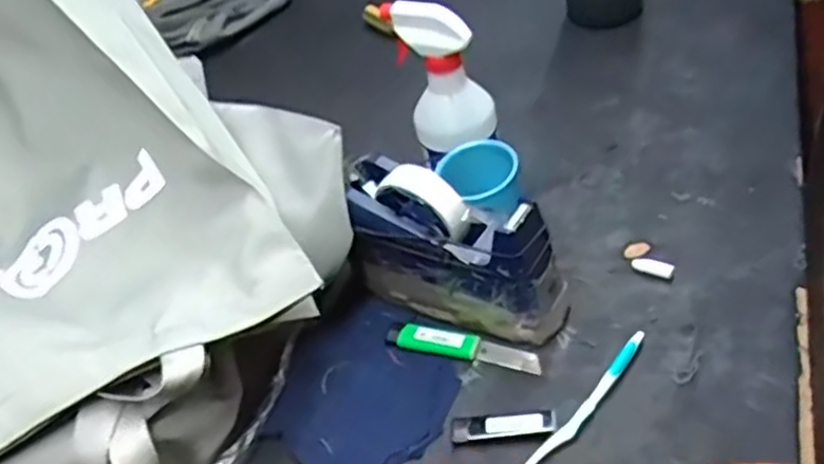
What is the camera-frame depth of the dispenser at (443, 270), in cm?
61.3
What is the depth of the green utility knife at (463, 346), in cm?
61.5
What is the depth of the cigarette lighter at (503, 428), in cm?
55.5
